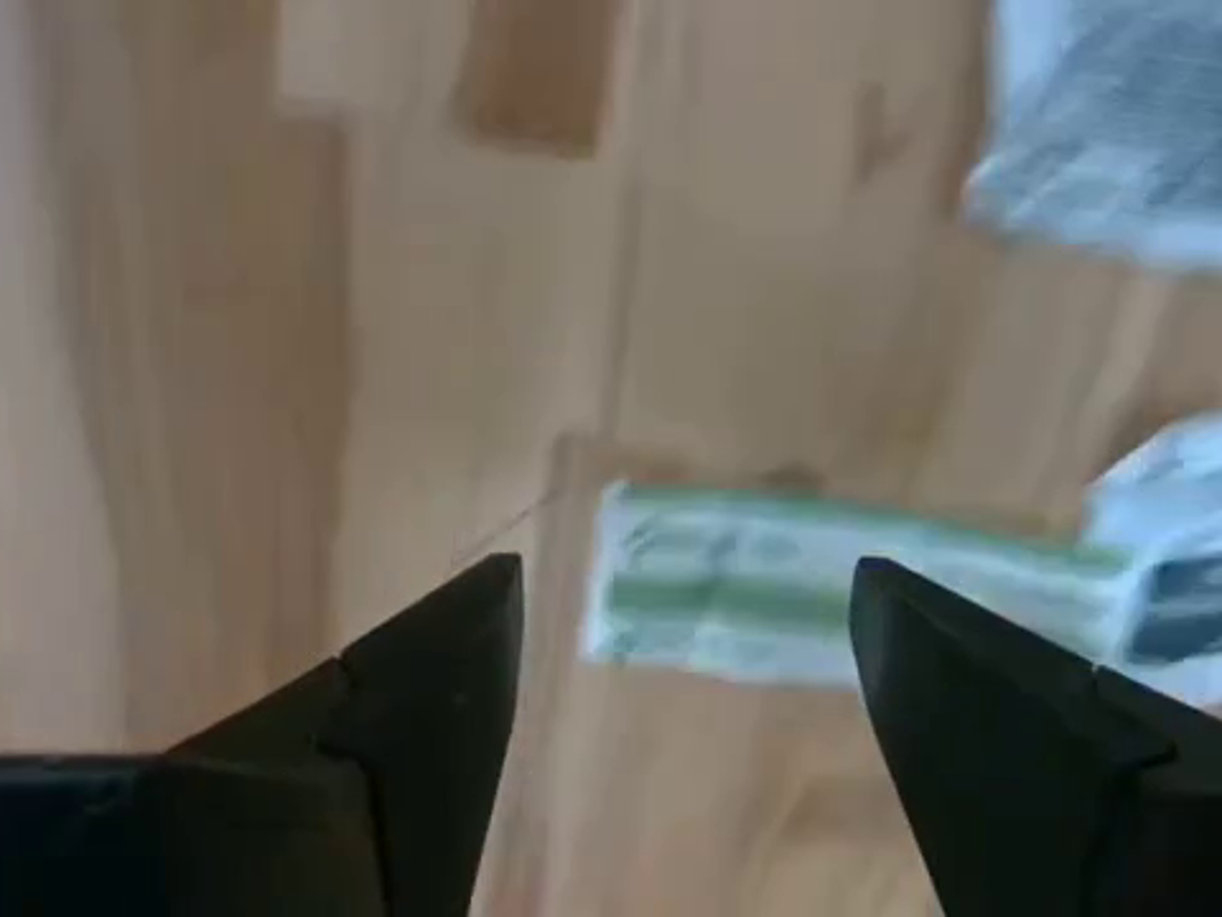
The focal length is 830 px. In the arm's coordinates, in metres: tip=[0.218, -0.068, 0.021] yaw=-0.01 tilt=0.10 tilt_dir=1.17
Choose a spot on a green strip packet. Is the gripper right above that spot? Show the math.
Green strip packet: at (821, 592)
Where the gripper would land: (677, 546)
Offset right in the picture ≈ 0.024 m
Offset up in the picture ≈ -0.008 m
Picture right, in the arm's axes = (cos(yaw), sin(yaw)) = (cos(-0.01), sin(-0.01)) = (1.000, -0.010)
Picture up, in the arm's axes = (-sin(yaw), cos(yaw)) = (0.010, 1.000)
Move = offset right * picture right + offset up * picture up = 0.024 * (1.000, -0.010) + (-0.008) * (0.010, 1.000) = (0.024, -0.008) m
Target = tip + move = (0.218, -0.068) + (0.024, -0.008) = (0.242, -0.076) m
Length of the move = sqrt(0.024^2 + (-0.008)^2) = 0.025 m
Lined up (within 0.02 m)? 0.025 >= 0.02, so no
